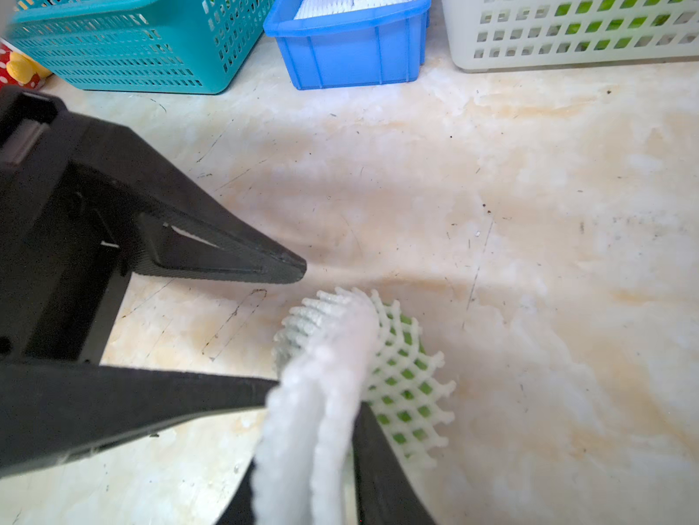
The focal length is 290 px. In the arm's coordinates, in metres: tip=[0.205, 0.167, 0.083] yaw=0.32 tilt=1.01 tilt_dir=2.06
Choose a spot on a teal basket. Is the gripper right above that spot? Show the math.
Teal basket: at (160, 46)
Spot straight below the gripper: (352, 433)
Gap right in the picture ~ -0.158 m
Gap up in the picture ~ 0.297 m
Picture right, in the arm's axes = (cos(yaw), sin(yaw)) = (cos(0.32), sin(0.32)) = (0.949, 0.315)
Picture up, in the arm's axes = (-sin(yaw), cos(yaw)) = (-0.315, 0.949)
Move = gap right * picture right + gap up * picture up = -0.158 * (0.949, 0.315) + 0.297 * (-0.315, 0.949) = (-0.243, 0.232) m
Goal = tip + move = (0.205, 0.167) + (-0.243, 0.232) = (-0.038, 0.399) m
Length of the move = sqrt((-0.243)**2 + 0.232**2) = 0.336 m
Lined up (within 0.02 m)? 0.336 >= 0.02, so no
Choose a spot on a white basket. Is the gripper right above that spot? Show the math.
White basket: at (503, 33)
Spot straight below the gripper: (352, 433)
Gap right in the picture ~ 0.126 m
Gap up in the picture ~ 0.230 m
Picture right, in the arm's axes = (cos(yaw), sin(yaw)) = (cos(0.32), sin(0.32)) = (0.949, 0.315)
Picture up, in the arm's axes = (-sin(yaw), cos(yaw)) = (-0.315, 0.949)
Move = gap right * picture right + gap up * picture up = 0.126 * (0.949, 0.315) + 0.230 * (-0.315, 0.949) = (0.047, 0.258) m
Goal = tip + move = (0.205, 0.167) + (0.047, 0.258) = (0.252, 0.425) m
Length of the move = sqrt(0.047**2 + 0.258**2) = 0.262 m
Lined up (within 0.02 m)? 0.262 >= 0.02, so no
